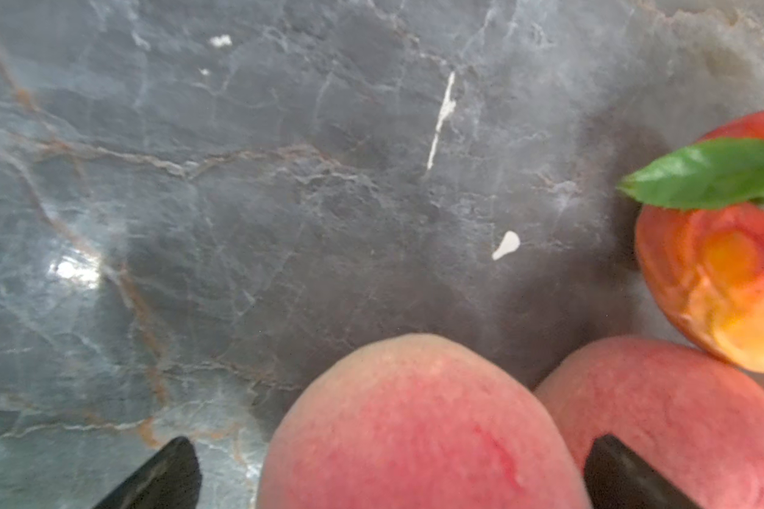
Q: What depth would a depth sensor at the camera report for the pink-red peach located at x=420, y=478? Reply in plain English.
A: Estimated at 7cm.
